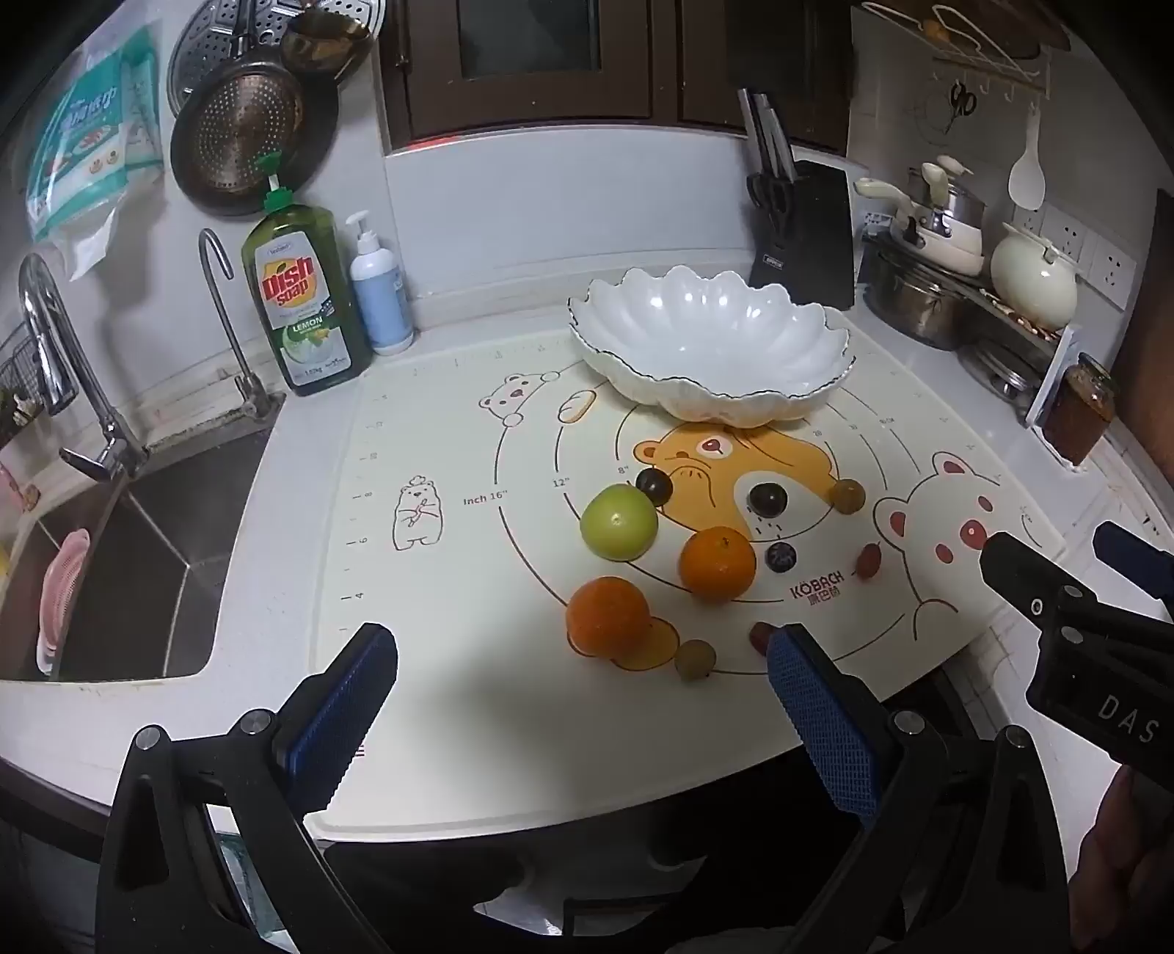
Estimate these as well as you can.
Which of the green apple or the pump bottle at (380, 290) has the larger y coordinate if y increases upward in the image?
A) the green apple
B) the pump bottle
B) the pump bottle

If the green apple is ranked as more distant from the camera than the pump bottle at (380, 290), is that ranking wrong or correct?
A) wrong
B) correct
A) wrong

As a diptych made by cutting this image in two, which panel shows the blueberry, left or right?
A) left
B) right
B) right

Starting at the middle of the photo, does the path to the blueberry head towards or away from the right border?
A) away from
B) towards
B) towards

If the gripper always grabs whichever remaining object is closest to the camera, would it grab the blueberry earlier than the knife block at (804, 235)?
A) yes
B) no
A) yes

If the image is revealed gradually from the bottom up, which of the knife block at (804, 235) or the blueberry appears last?
A) the blueberry
B) the knife block
B) the knife block

